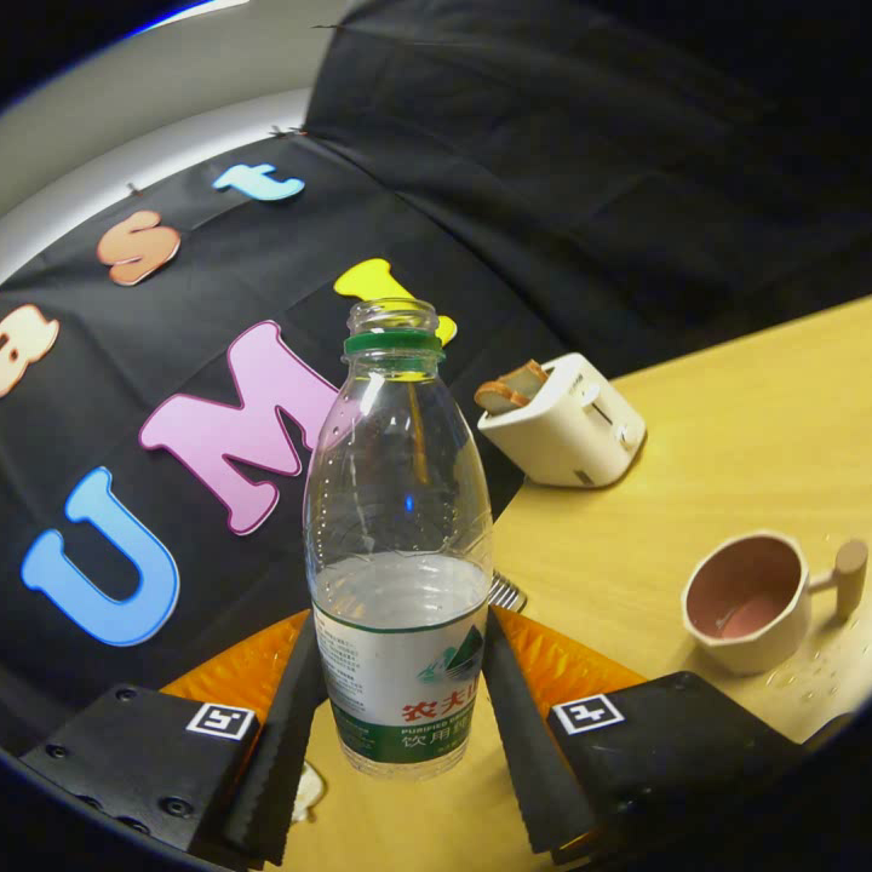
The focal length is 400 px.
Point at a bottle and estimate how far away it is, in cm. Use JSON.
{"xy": [397, 546], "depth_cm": 10.1}
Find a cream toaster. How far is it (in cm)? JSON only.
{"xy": [569, 424], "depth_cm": 45.6}
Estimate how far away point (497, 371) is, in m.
0.839
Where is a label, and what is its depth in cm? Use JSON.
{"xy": [406, 696], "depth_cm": 9.8}
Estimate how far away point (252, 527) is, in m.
0.602
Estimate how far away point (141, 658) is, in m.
0.484
